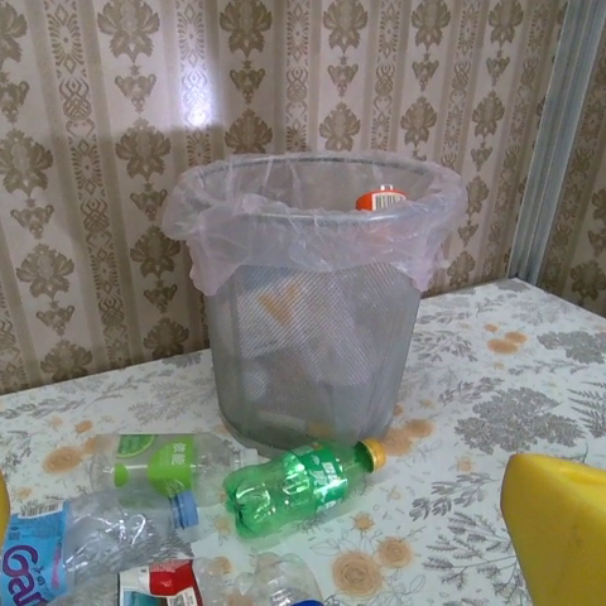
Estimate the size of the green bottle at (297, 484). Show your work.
True size ≈ 16.4 cm
Opposite edges: (230, 511), (384, 450)
Size in pixels = sqrt((384 - 230)^2 + (511 - 450)^2) = 166 px
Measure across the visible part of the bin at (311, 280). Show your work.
True size ≈ 33.2 cm
Opposite edges: (312, 153), (323, 435)
Size in pixels = sqrt((323 - 312)^2 + (435 - 153)^2) = 282 px
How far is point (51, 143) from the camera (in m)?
0.56
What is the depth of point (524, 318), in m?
0.79
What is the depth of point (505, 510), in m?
0.09
